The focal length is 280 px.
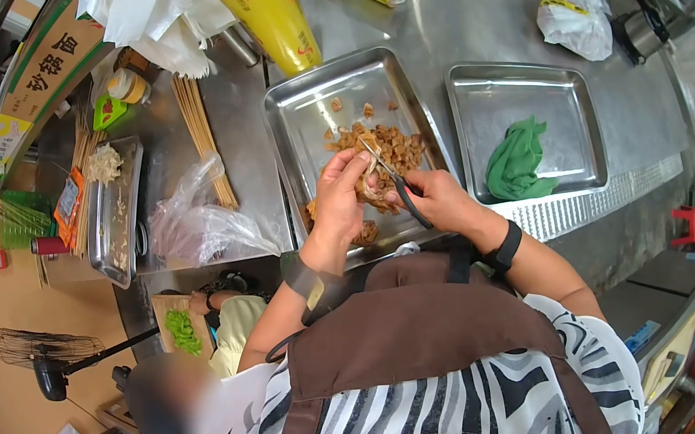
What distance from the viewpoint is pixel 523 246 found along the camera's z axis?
294 mm

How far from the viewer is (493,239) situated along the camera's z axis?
0.308m

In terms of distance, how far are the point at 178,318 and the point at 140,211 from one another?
0.681m

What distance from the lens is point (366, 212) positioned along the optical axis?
1.690 ft

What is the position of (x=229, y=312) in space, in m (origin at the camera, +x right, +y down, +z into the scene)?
(-0.283, 0.235, 0.593)

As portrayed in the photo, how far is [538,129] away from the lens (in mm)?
445

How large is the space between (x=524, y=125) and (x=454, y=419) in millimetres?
552

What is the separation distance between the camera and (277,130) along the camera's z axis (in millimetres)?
515

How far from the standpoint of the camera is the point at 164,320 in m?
0.992

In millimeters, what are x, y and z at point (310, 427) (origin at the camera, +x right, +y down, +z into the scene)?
(-26, 151, 152)

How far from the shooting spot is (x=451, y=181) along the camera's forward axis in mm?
335

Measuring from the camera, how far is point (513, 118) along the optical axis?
18.62 inches

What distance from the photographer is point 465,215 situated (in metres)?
0.314

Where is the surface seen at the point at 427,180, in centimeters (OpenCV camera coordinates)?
(10.1, -4.5, 33.6)

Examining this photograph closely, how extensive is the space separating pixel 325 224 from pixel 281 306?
0.389 ft

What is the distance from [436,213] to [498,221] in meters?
0.084

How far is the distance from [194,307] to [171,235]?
55.5 centimetres

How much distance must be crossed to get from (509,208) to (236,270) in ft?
4.817
